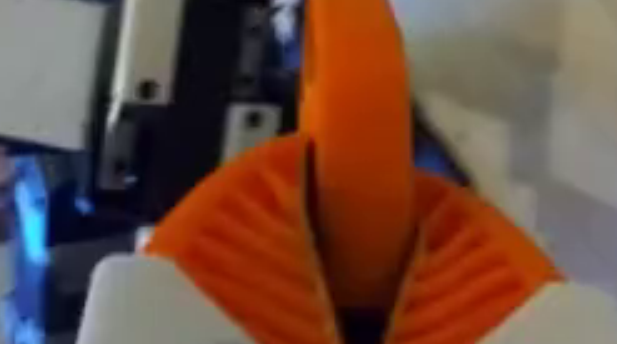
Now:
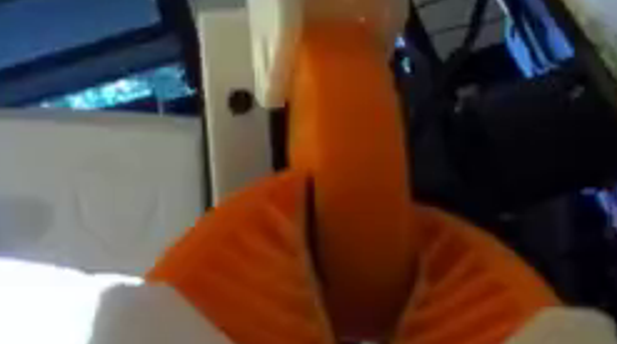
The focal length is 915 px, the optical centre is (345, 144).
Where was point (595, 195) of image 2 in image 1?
hidden
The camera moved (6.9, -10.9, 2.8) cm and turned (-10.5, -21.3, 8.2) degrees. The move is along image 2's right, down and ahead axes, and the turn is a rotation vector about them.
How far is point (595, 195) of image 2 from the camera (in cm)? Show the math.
Match in image 1: hidden, so can't triangulate
Estimated depth ≈ 47.3 cm
